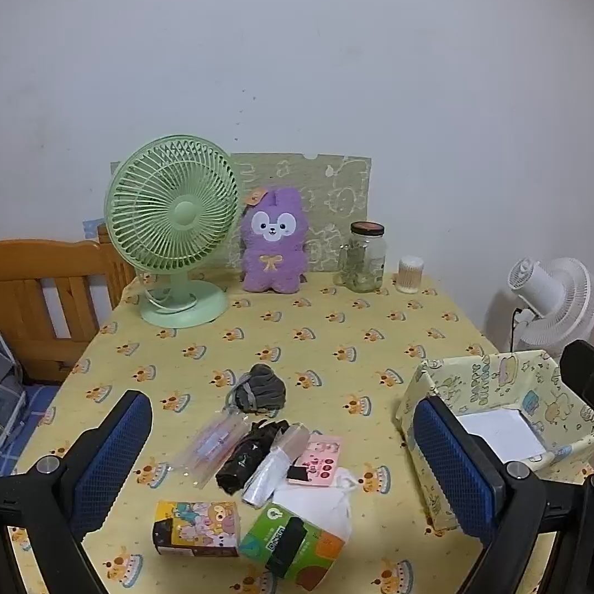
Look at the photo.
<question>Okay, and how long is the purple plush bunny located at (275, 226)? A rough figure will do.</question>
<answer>22 cm.</answer>
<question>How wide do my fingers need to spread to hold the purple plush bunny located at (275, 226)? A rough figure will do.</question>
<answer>12 cm.</answer>
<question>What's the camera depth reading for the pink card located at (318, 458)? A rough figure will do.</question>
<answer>31 cm.</answer>
